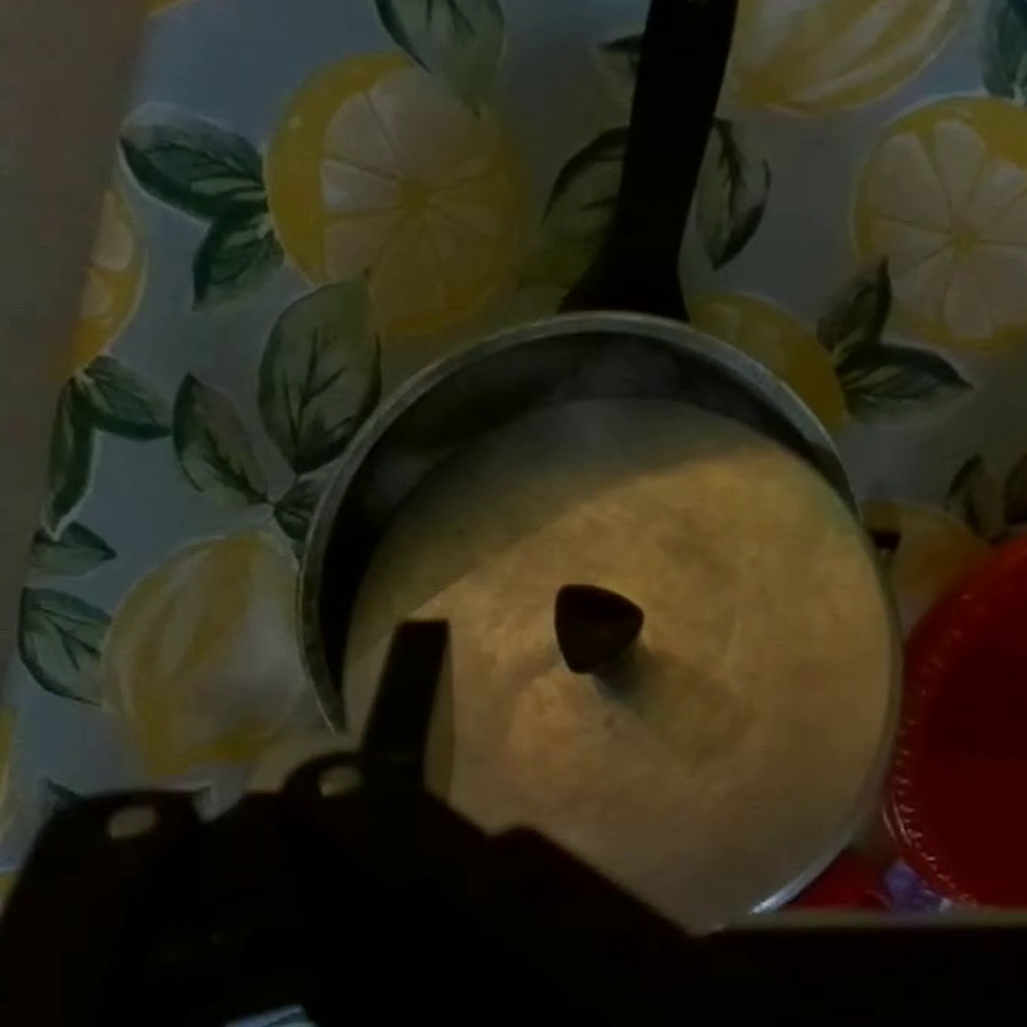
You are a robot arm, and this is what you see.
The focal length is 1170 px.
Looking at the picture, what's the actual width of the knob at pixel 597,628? about 2.0 cm
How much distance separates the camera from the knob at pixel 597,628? about 28.1 cm
